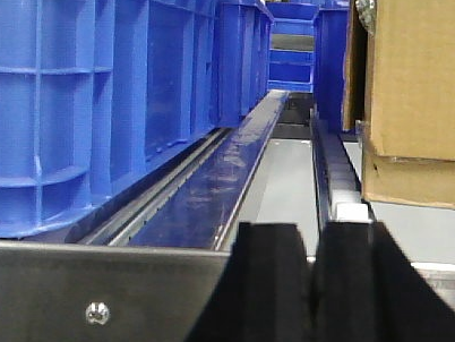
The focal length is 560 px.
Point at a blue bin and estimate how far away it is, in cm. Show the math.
Position in the image: (331, 22)
Edge pixels: (326, 121), (332, 0)
Size in pixels = √((332 − 326)² + (121 − 0)²) = 121 px
Actual size ≈ 16.1 cm
Depth = focal length × actual size ÷ size in pixels = 560 × 16.1 ÷ 121 = 74.5 cm
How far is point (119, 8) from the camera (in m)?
0.345
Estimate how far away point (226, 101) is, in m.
0.700
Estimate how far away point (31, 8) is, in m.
0.264
